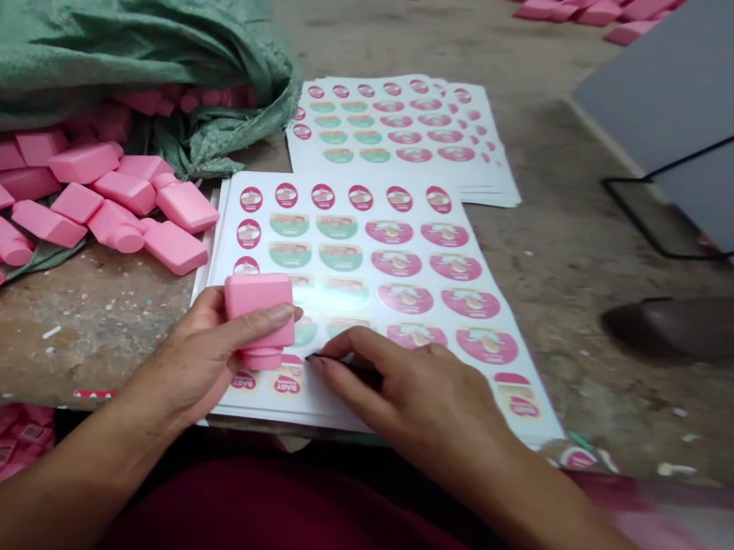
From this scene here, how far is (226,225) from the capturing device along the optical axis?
0.282 meters

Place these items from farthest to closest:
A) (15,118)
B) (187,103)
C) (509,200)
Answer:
(509,200) → (187,103) → (15,118)

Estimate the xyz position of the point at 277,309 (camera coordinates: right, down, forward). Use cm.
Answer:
(-4.7, 2.8, 18.1)

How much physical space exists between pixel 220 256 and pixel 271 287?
107mm

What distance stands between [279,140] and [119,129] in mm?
223

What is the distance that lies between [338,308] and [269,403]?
11.8 centimetres

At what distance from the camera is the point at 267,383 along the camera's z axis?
0.221 metres

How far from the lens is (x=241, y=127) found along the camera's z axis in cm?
31.3

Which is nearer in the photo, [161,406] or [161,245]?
[161,406]

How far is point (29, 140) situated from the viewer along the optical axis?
17.2cm

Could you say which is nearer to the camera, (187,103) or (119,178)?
(119,178)

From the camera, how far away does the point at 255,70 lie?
302 mm

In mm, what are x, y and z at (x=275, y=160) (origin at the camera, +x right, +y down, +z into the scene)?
(-105, -205, 396)

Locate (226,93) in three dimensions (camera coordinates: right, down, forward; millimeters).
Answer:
(-154, -306, 346)

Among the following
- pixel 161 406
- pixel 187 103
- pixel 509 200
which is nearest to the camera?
pixel 161 406

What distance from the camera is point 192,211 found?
259mm

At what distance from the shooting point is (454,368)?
0.720 ft

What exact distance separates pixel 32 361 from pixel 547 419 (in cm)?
40.7

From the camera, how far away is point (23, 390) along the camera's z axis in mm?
143

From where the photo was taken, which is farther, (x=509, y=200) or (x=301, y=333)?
(x=509, y=200)

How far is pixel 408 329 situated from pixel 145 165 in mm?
331

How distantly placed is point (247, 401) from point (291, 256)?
0.566 feet

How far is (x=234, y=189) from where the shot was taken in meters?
0.313
